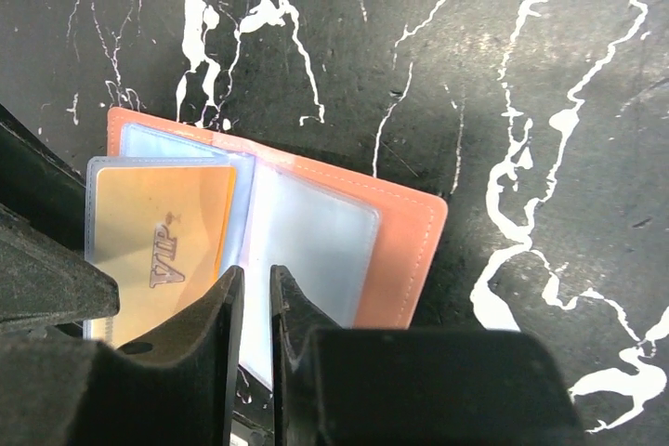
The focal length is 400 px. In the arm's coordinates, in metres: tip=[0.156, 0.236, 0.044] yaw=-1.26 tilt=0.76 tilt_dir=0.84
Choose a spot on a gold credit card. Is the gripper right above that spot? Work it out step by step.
Gold credit card: pixel (161, 204)
Where the gripper would land: (282, 255)
Offset right in the image: about -0.033 m
Offset up in the image: about 0.025 m
Image right, in the arm's axes = (cos(yaw), sin(yaw)) = (cos(-1.26), sin(-1.26)) = (0.306, -0.952)
Image up, in the arm's axes = (-sin(yaw), cos(yaw)) = (0.952, 0.306)
Move = offset right * image right + offset up * image up = -0.033 * (0.306, -0.952) + 0.025 * (0.952, 0.306) = (0.014, 0.039) m
Target = tip + move = (0.156, 0.236) + (0.014, 0.039) = (0.170, 0.275) m
Length of the move = sqrt(0.014^2 + 0.039^2) = 0.041 m
Lined up (within 0.02 m)? 0.041 >= 0.02, so no
